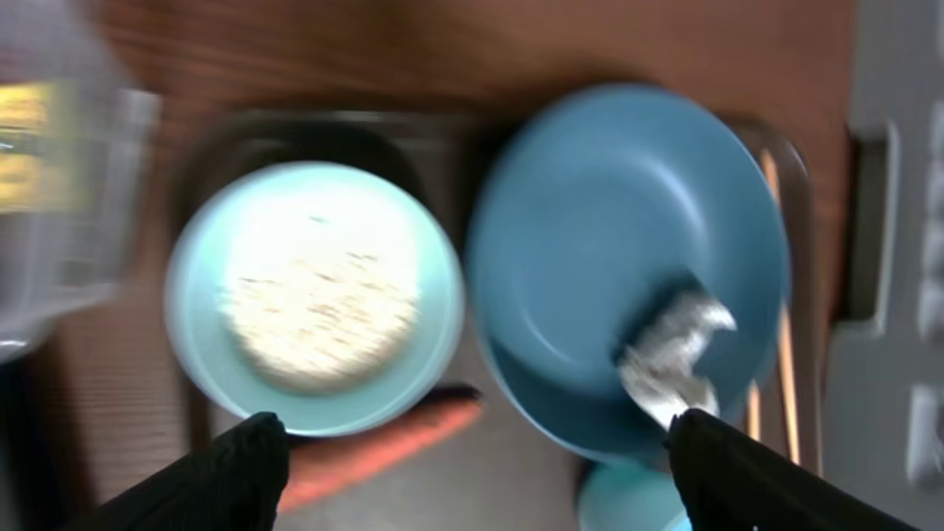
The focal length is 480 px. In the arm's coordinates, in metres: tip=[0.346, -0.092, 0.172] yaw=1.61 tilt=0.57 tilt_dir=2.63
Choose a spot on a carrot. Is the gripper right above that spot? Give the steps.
Carrot: at (332, 463)
Going straight down, the gripper lands at: (374, 337)
Error right in the picture ≈ -0.020 m
Error up in the picture ≈ -0.061 m
Picture right, in the arm's axes = (cos(yaw), sin(yaw)) = (cos(1.61), sin(1.61)) = (-0.039, 0.999)
Picture up, in the arm's axes = (-sin(yaw), cos(yaw)) = (-0.999, -0.039)
Move = error right · picture right + error up · picture up = -0.020 · (-0.039, 0.999) + (-0.061) · (-0.999, -0.039) = (0.062, -0.018) m
New position = tip + move = (0.346, -0.092) + (0.062, -0.018) = (0.408, -0.110) m
Length of the move = √(0.062² + (-0.018)²) = 0.065 m
Lined up (within 0.02 m)? 0.065 ≥ 0.02, so no
